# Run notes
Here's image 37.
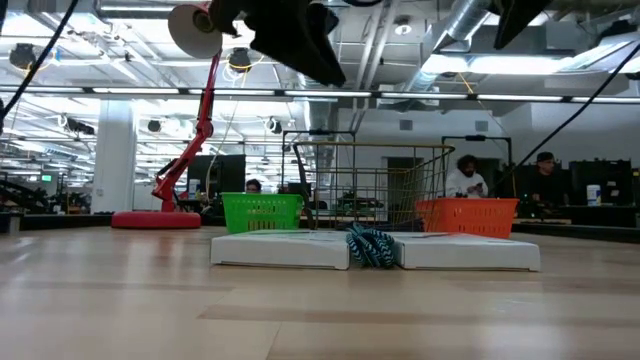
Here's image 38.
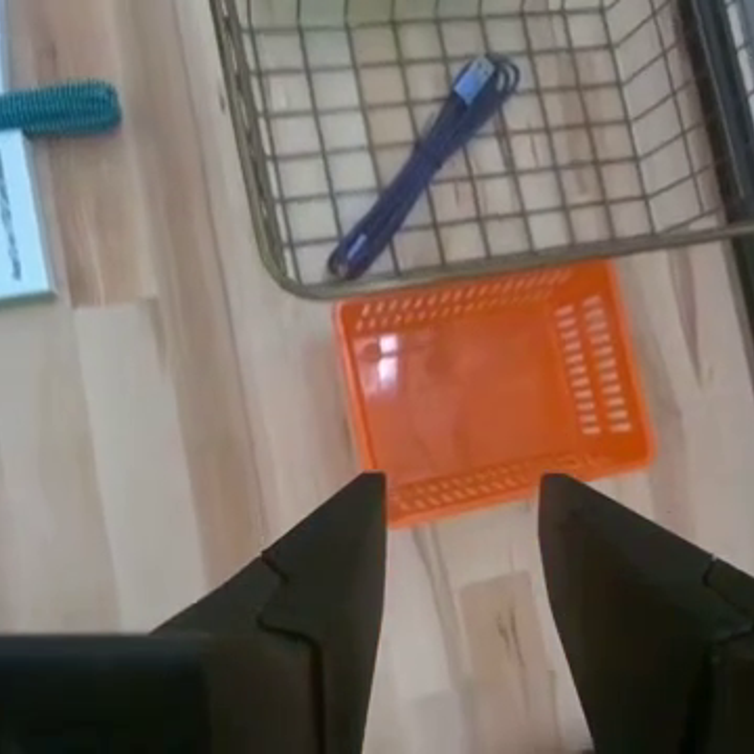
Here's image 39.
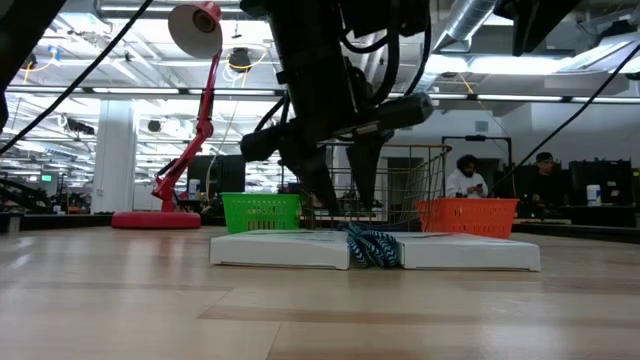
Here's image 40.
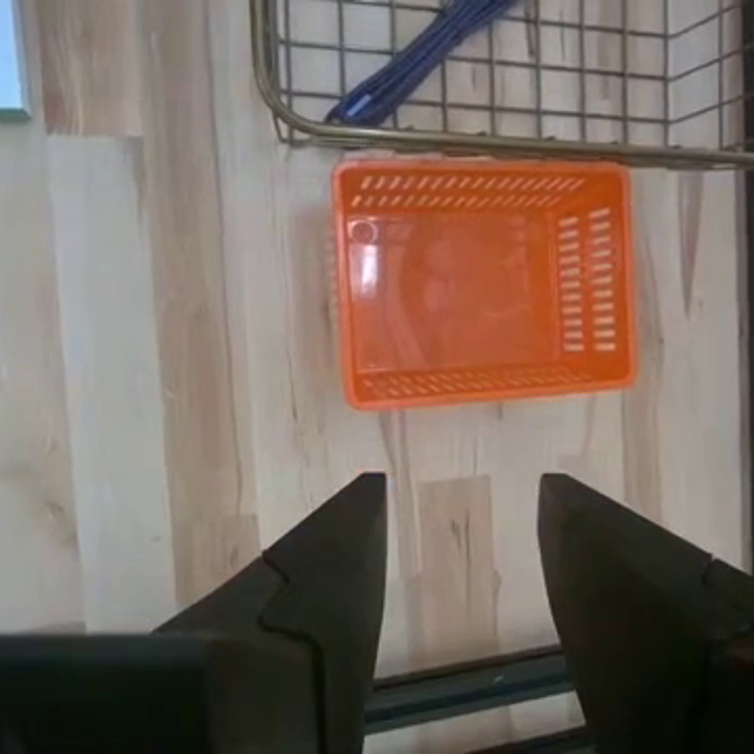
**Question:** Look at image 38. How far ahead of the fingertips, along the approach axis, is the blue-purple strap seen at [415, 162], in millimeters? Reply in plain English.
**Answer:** 320mm forward.

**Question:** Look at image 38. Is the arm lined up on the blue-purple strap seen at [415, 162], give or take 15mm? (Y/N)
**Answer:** N

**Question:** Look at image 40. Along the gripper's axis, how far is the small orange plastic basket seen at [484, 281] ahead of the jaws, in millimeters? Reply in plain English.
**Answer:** Approx. 283mm.

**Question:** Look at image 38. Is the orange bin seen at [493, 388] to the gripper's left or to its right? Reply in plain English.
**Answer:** The orange bin seen at [493, 388]? right.

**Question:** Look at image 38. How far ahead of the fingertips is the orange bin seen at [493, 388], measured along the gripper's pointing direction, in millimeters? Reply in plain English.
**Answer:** About 275mm along the axis.

